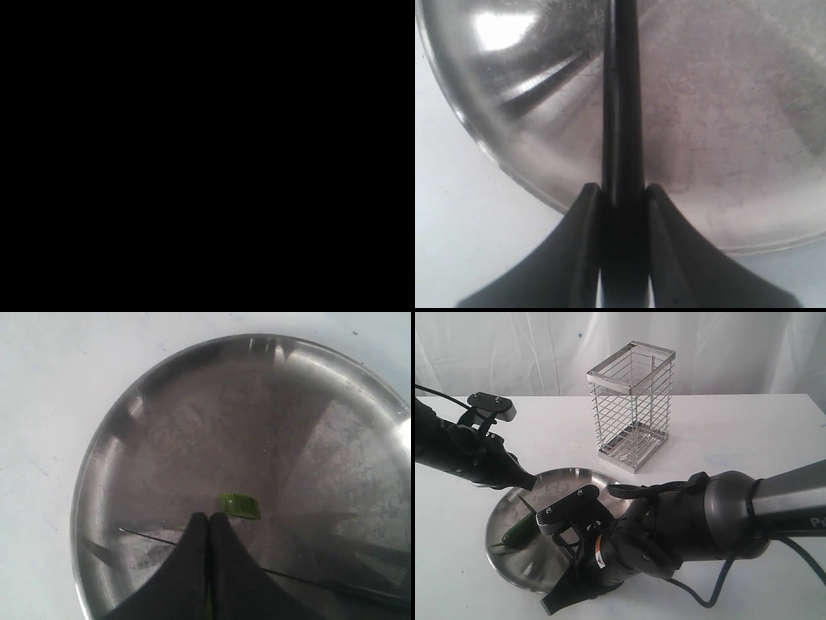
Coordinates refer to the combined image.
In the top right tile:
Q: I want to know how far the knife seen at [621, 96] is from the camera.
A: about 12.9 centimetres
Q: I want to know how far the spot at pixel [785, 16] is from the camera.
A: about 14.6 centimetres
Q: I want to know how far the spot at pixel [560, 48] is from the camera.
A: about 14.9 centimetres
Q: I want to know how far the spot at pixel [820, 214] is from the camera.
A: about 13.7 centimetres
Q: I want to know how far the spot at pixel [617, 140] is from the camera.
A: about 12.5 centimetres
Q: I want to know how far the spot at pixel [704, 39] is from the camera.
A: about 14.9 centimetres
